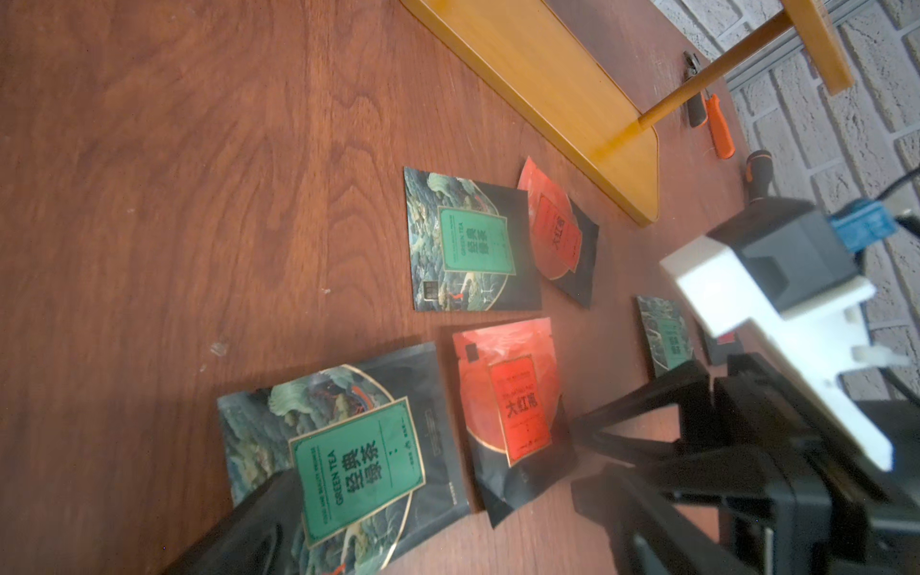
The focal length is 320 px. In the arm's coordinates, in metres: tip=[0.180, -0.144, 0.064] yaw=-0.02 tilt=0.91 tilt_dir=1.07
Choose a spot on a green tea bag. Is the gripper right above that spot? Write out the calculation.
Green tea bag: pixel (358, 458)
Spot straight below the gripper: (386, 454)
Error right in the picture: about -0.013 m
Error up in the picture: about -0.001 m
Picture right, in the arm's axes = (cos(yaw), sin(yaw)) = (cos(-0.02), sin(-0.02)) = (1.000, -0.020)
Picture up, in the arm's axes = (-sin(yaw), cos(yaw)) = (0.020, 1.000)
Move = error right * picture right + error up * picture up = -0.013 * (1.000, -0.020) + (-0.001) * (0.020, 1.000) = (-0.013, -0.001) m
Target = tip + move = (0.180, -0.144) + (-0.013, -0.001) = (0.167, -0.145) m
Distance to move = sqrt((-0.013)^2 + (-0.001)^2) = 0.013 m
Lined up (within 0.02 m)? 0.013 < 0.02, so yes
